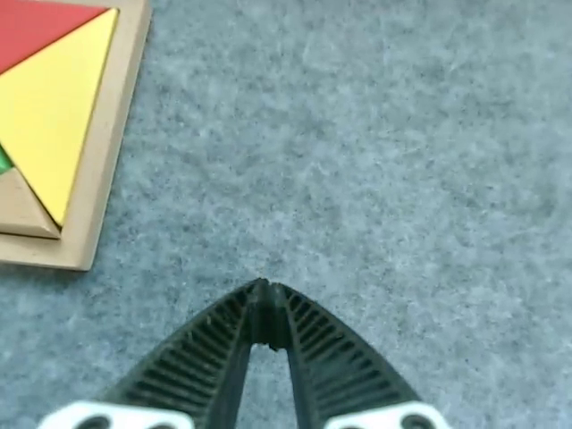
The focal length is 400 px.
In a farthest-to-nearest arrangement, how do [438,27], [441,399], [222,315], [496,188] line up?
[438,27] → [496,188] → [441,399] → [222,315]

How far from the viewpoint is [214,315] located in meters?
0.10

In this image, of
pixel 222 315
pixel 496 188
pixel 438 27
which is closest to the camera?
pixel 222 315

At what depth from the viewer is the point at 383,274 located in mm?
149

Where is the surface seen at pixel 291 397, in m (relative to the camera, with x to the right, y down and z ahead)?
(-0.002, 0.061, 0.135)

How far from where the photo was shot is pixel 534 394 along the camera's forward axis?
13.8 centimetres

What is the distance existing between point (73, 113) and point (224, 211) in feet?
0.22

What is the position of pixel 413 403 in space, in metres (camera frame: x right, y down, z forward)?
(0.023, 0.037, 0.079)

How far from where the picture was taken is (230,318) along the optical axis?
4.18 inches

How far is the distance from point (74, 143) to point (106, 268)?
4.8 centimetres

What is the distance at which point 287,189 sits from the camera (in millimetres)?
157

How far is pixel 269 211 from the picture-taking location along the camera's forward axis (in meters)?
0.15

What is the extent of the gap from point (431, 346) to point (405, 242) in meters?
0.04

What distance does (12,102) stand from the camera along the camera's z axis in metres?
0.15

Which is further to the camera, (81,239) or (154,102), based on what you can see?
(154,102)

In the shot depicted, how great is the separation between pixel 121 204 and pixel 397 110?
116 millimetres

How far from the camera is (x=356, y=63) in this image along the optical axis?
0.17 meters

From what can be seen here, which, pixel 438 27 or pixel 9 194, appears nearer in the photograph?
pixel 9 194

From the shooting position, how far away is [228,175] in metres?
0.16

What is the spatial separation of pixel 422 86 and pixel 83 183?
14.0 cm

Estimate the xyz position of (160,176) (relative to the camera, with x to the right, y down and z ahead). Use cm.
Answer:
(-5.3, -1.5, 15.8)

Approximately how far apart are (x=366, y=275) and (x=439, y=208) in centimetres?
3.9

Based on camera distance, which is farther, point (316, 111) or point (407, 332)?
point (316, 111)
